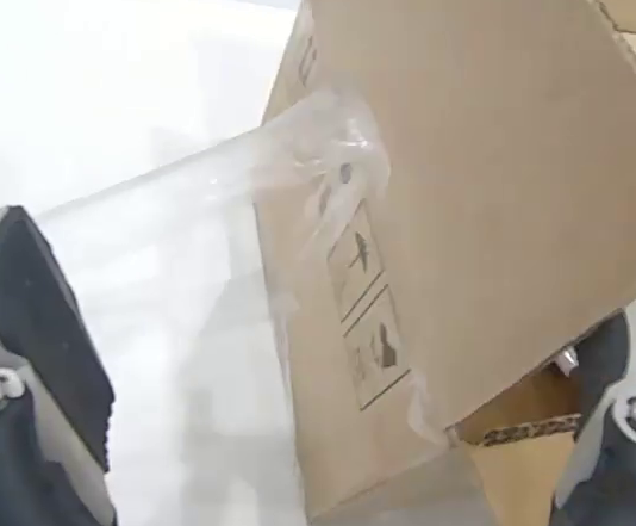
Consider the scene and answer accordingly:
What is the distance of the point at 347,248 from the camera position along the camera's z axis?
0.240 metres

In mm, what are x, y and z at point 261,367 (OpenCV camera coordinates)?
(-33, 62, 344)

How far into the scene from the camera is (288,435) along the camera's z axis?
1.074 feet

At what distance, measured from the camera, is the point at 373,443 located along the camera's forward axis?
0.749 feet

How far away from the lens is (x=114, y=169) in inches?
15.02

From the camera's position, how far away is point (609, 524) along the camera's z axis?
0.236ft

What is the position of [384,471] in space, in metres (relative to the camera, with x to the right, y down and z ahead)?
(0.025, 0.079, 0.220)

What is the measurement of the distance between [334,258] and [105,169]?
203 mm

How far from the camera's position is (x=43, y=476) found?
0.074m

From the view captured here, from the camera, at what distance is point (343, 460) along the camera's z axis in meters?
0.258

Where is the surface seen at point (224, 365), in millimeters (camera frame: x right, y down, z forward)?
(-54, 59, 338)

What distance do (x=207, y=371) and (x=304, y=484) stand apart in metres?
0.082

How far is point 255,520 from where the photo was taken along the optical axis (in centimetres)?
30.0

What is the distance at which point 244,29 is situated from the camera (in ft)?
1.614
